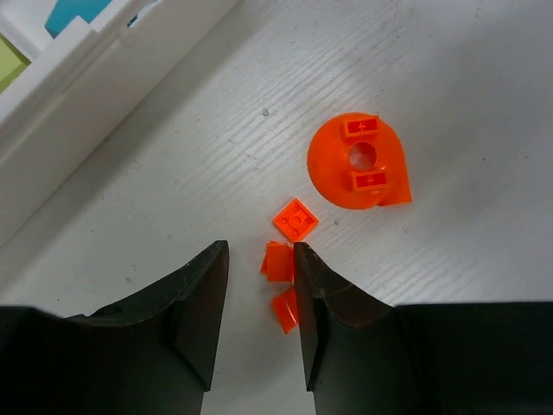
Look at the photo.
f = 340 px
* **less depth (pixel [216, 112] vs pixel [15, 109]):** Pixel [15, 109].
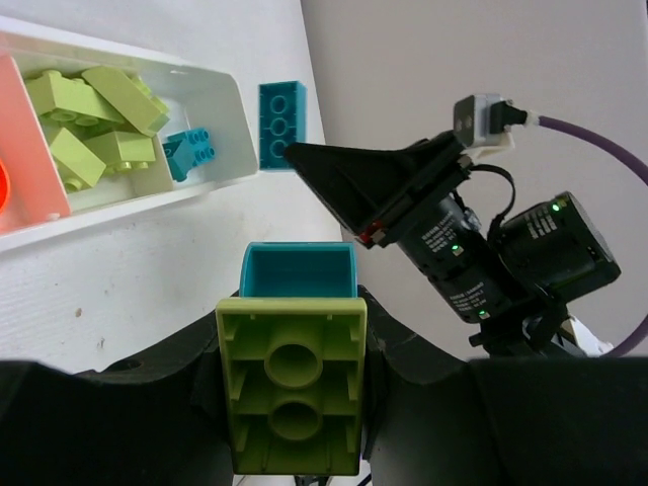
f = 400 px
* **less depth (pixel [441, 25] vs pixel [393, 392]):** Pixel [393, 392].
